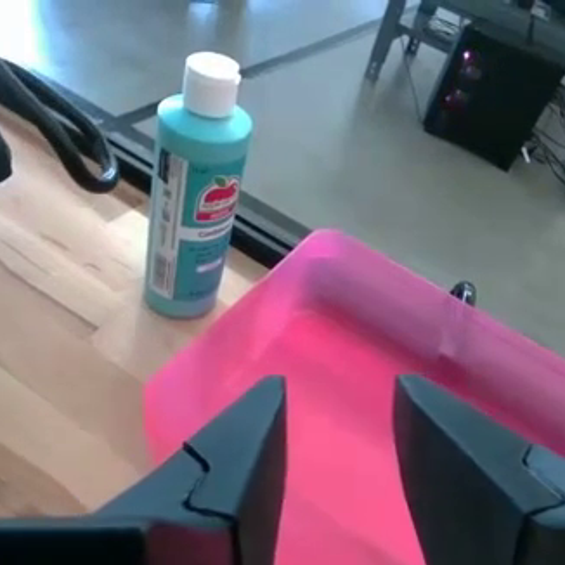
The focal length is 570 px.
Measured against the blue bottle, does the pink tray seen at column 342, row 323 sit left or right in the frame? Right
Going by the picture alone, is the blue bottle up or down from the pink tray seen at column 342, row 323? One word. Up
Can you confirm whether the blue bottle is narrower than 100 millimetres? Return a boolean. True
